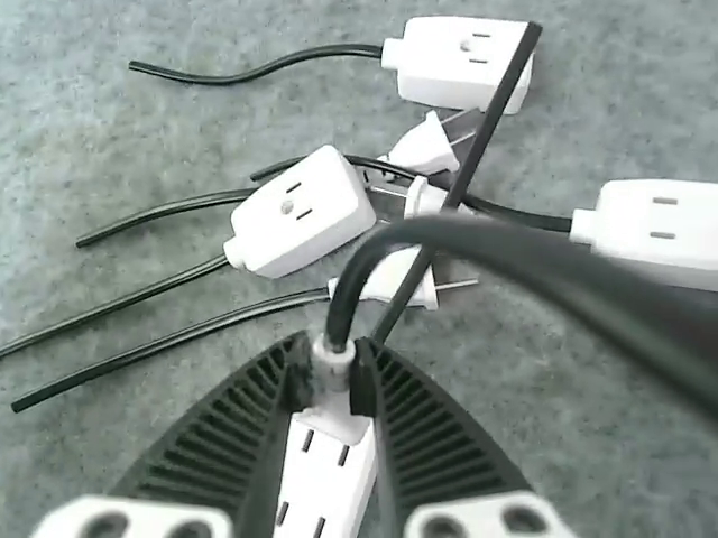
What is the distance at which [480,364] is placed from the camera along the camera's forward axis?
0.170 metres

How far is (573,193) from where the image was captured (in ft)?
0.591

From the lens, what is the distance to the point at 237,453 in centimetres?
9.0

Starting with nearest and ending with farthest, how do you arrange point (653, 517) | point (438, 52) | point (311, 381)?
point (311, 381) → point (653, 517) → point (438, 52)

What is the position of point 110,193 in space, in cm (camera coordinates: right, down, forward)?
(-11.1, -3.2, 23.2)

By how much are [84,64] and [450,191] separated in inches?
8.29

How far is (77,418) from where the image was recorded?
200mm

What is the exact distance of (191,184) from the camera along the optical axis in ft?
0.729

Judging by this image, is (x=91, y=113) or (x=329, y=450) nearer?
(x=329, y=450)

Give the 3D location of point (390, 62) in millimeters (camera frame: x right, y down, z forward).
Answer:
(14, -75, 189)

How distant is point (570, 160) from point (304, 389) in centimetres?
13.0

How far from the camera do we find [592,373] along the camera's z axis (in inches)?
6.37

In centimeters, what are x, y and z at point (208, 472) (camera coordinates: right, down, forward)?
(-2.4, 3.5, 8.5)

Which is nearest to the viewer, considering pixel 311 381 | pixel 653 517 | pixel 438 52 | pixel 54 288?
pixel 311 381

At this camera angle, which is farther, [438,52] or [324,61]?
[324,61]

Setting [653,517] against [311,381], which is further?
[653,517]

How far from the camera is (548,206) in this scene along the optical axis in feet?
0.594

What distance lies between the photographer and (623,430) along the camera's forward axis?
15.5cm

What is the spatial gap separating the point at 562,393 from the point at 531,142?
3.57 inches

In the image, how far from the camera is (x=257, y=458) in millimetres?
90

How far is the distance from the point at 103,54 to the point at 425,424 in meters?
0.259

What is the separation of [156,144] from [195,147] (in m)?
0.021

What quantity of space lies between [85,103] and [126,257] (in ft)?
0.305
